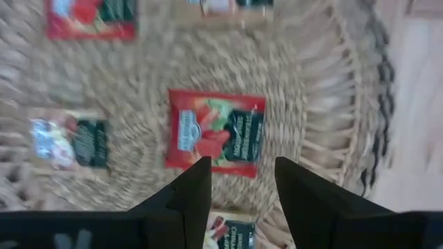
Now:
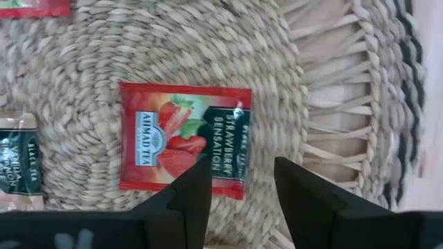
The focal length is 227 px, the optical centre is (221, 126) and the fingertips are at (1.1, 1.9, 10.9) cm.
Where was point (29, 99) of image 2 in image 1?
[100, 98]
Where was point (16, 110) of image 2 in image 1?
[90, 106]
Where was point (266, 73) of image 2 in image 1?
[276, 85]
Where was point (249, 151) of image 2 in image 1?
[261, 142]
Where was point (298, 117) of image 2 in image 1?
[299, 119]
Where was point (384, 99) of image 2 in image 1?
[364, 108]
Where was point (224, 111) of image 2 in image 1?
[244, 112]
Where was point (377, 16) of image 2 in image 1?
[361, 46]
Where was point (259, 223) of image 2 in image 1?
[267, 196]
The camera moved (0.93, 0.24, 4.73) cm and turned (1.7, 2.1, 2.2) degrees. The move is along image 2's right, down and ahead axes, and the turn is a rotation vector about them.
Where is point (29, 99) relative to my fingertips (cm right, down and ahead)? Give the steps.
Same point in image 1: (100, 98)
Lens distortion: small
Corrected for the turn = (100, 98) rotated by (-1.7, -2.1, -2.2) degrees = (89, 109)
Parallax in x = 89 - 29 = 60 px
Pixels from centre = 89 - 221 = -132 px
Depth = (focal length * move right - pixels from centre * move ahead) / parallax = (227 * 0.93 - (-132) * 4.73) / 60 = (211.11 - (-624.36)) / 60 = 835.47 / 60 = 13.9 cm
Right of the camera: about -12.0 cm
Down from the camera: about -1.7 cm
Offset = (right, down, depth) - fingertips = (-12.0, -1.7, 13.9) - (1.1, 1.9, 10.9) = (-13.1, -3.6, 3.0) cm
Would closing now pinch that exact spot? no
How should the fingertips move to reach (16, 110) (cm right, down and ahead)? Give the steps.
Same point in image 1: (90, 106)
Lens distortion: small
Corrected for the turn = (90, 106) rotated by (-1.7, -2.1, -2.2) degrees = (78, 118)
Parallax in x = 78 - 16 = 62 px
Pixels from centre = 78 - 221 = -143 px
Depth = (focal length * move right - pixels from centre * move ahead) / parallax = (227 * 0.93 - (-143) * 4.73) / 62 = (211.11 - (-676.39)) / 62 = 887.5 / 62 = 14.3 cm
Right of the camera: about -13.2 cm
Down from the camera: about -1.0 cm
Offset = (right, down, depth) - fingertips = (-13.2, -1.0, 14.3) - (1.1, 1.9, 10.9) = (-14.3, -2.9, 3.4) cm
Would closing now pinch that exact spot? no
